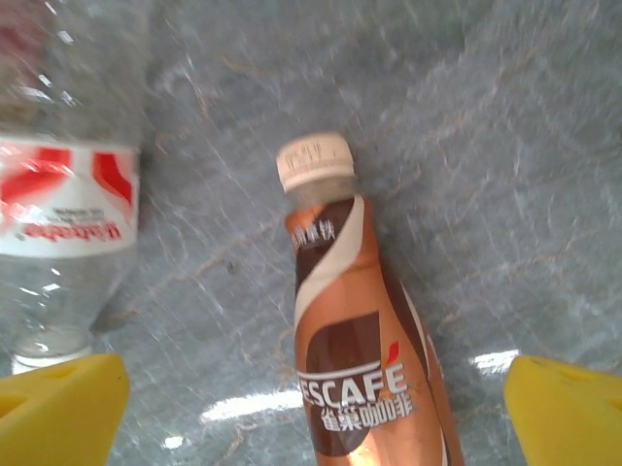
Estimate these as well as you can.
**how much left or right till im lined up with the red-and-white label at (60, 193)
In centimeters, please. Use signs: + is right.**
-10.3

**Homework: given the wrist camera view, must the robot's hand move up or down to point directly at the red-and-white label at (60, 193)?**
up

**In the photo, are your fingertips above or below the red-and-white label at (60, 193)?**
below

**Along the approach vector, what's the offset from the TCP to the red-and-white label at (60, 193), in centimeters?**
7.4

